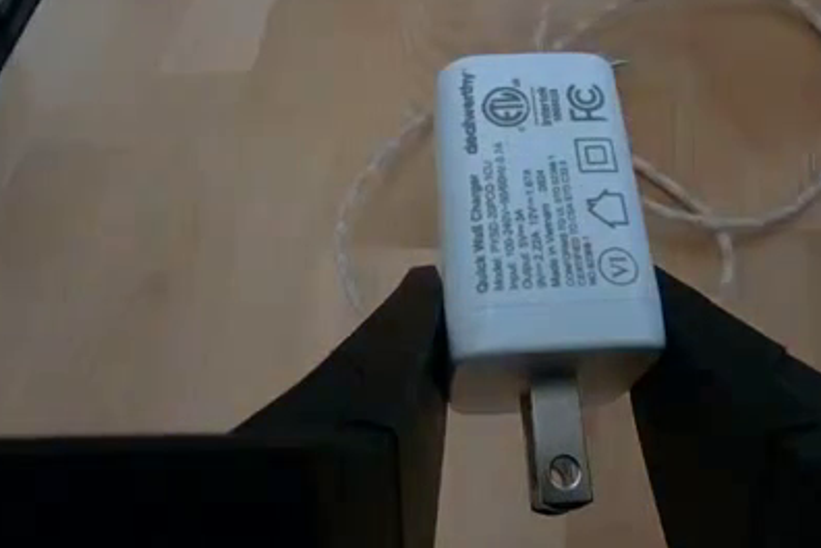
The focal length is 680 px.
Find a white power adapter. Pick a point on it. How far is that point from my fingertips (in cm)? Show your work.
Where the fingertips would meet: at (539, 296), depth ≈ 10.9 cm
White power adapter: at (552, 293), depth ≈ 6.9 cm
Forward = object depth - fingertip depth = 6.9 - 10.9 = -4.0 cm
Right of the fingertips ≈ -0.2 cm
Down from the fingertips ≈ -0.7 cm
Total distance = sqrt(forward^2 + right^2 + down^2) = sqrt((-4.0)^2 + (-0.2)^2 + (-0.7)^2) = 4.1 cm
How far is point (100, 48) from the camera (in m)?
0.285
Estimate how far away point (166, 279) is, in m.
0.224
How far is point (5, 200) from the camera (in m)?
0.250
